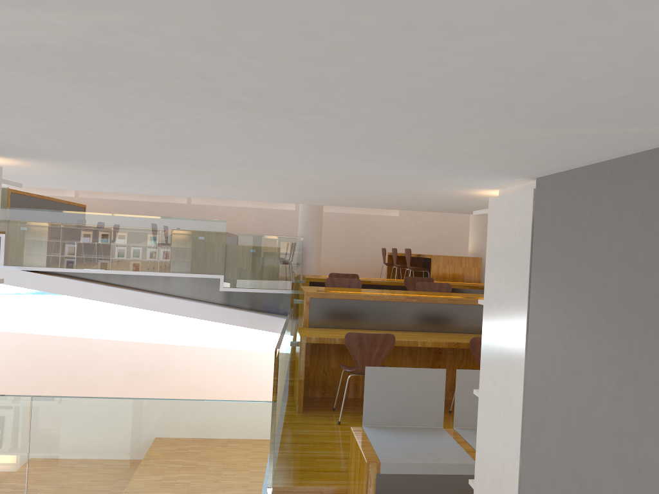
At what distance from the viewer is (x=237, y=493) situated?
9.76 ft

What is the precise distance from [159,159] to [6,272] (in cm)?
686

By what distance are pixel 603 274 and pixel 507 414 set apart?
665 millimetres

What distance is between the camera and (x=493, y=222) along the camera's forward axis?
1.98 metres

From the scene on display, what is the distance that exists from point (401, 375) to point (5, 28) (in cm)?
279

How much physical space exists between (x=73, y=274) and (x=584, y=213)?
25.2 ft

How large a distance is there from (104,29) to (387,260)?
432 inches

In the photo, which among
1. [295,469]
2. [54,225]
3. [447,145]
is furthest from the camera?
[54,225]

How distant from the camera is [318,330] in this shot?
4861mm

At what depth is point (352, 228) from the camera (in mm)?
11961

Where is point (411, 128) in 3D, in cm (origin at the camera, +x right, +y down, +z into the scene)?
(16, -23, 110)

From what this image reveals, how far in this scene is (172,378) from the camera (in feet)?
38.0

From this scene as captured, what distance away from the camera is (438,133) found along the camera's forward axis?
1126 mm

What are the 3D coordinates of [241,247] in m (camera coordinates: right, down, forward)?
(-1.23, 0.00, 8.02)

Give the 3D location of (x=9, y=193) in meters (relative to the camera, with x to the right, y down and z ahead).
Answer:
(-4.21, -0.71, 7.51)

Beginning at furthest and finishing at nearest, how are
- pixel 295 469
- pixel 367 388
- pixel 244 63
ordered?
pixel 295 469 → pixel 367 388 → pixel 244 63

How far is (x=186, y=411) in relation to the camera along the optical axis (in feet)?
9.67

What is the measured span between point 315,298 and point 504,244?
3.29 metres

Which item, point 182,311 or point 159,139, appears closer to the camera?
point 159,139

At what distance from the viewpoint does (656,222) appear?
45.0 inches

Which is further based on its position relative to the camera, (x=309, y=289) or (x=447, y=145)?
(x=309, y=289)

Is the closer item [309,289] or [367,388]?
[367,388]

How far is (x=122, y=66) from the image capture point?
79 cm
